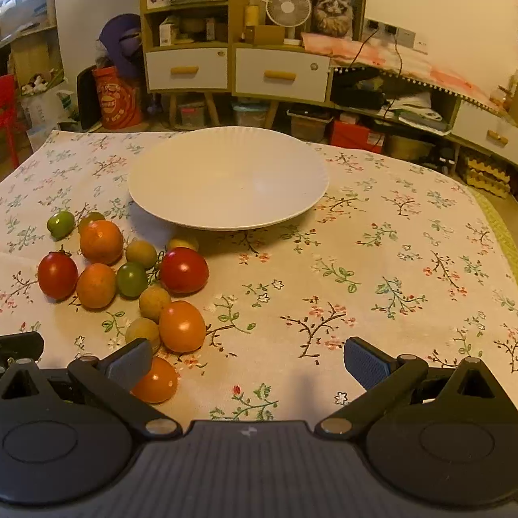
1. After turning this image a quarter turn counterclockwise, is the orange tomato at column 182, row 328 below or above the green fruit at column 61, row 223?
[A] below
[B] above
[B] above
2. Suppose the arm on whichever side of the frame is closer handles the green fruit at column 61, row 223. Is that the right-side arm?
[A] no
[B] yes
[A] no
